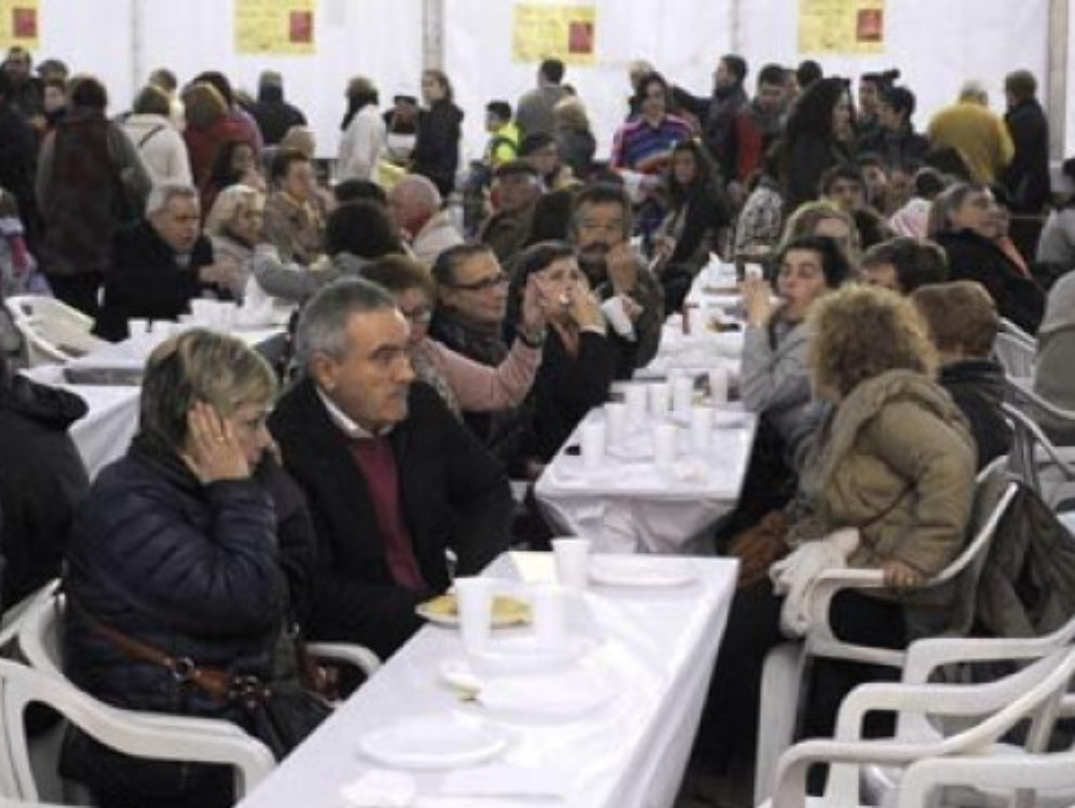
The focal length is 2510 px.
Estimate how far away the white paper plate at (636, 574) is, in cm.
477.7
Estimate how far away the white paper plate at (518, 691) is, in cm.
385.2
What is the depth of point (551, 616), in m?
4.09
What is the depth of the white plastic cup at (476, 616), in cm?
402.7
